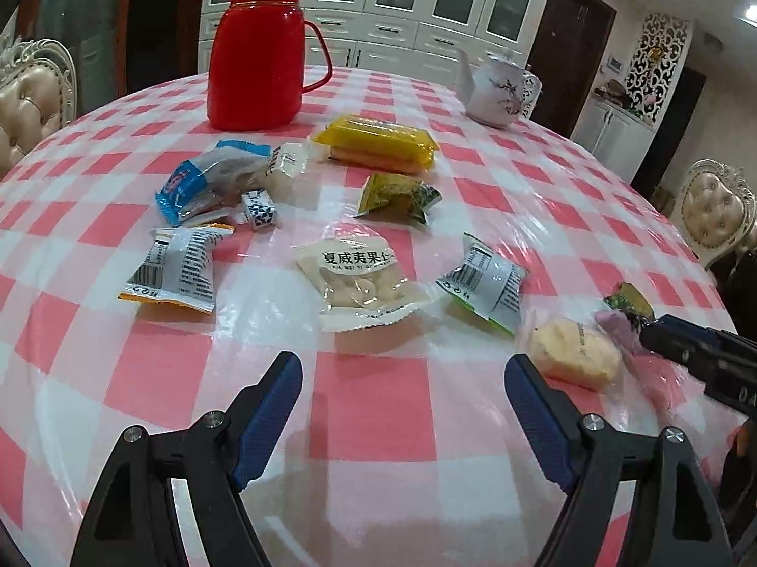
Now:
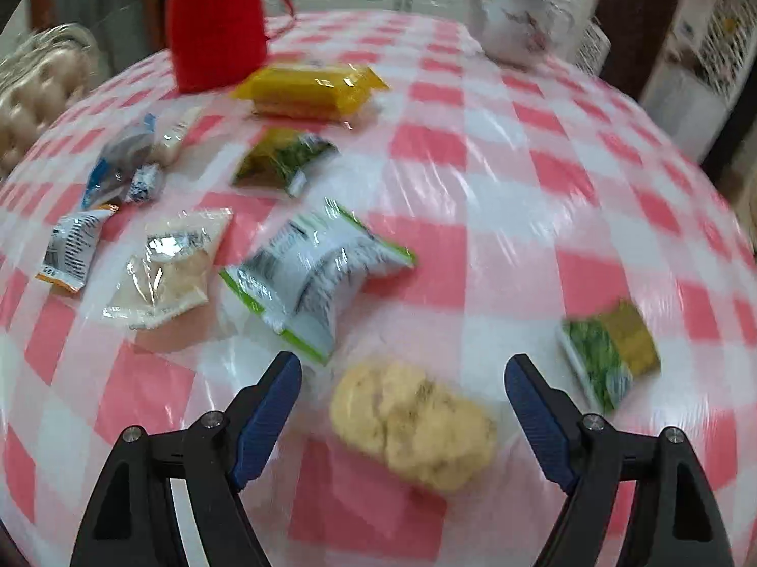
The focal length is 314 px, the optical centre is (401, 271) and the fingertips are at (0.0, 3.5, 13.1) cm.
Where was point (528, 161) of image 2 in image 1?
[545, 206]
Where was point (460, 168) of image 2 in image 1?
[511, 212]
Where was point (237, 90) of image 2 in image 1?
[317, 135]
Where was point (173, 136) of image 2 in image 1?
[286, 165]
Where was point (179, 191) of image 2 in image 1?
[300, 219]
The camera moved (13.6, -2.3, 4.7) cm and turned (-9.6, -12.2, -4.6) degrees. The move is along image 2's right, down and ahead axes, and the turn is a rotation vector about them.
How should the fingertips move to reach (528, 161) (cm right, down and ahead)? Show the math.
Match in image 1: (545, 206)
Lens distortion: too large to triangulate
Depth: about 22.7 cm
Right of the camera: about 10.3 cm
Down from the camera: about -8.9 cm
From the fingertips = (right, down, depth) - fingertips = (10.3, -8.9, 22.7) - (0.0, 3.5, 13.1) = (10.3, -12.4, 9.6) cm
Is that point where the fingertips would close? no
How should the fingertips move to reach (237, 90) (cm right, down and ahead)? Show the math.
Match in image 1: (317, 135)
Lens distortion: too large to triangulate
Depth: about 21.7 cm
Right of the camera: about -14.5 cm
Down from the camera: about -16.1 cm
From the fingertips = (right, down, depth) - fingertips = (-14.5, -16.1, 21.7) - (0.0, 3.5, 13.1) = (-14.5, -19.6, 8.6) cm
Is that point where the fingertips would close? no
